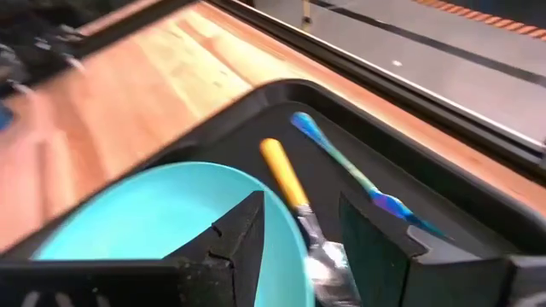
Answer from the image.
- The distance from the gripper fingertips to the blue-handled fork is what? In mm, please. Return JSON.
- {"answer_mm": 212}
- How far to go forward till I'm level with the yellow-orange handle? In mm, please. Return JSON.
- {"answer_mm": 187}
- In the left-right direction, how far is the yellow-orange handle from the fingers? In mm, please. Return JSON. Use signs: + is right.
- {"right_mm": -16}
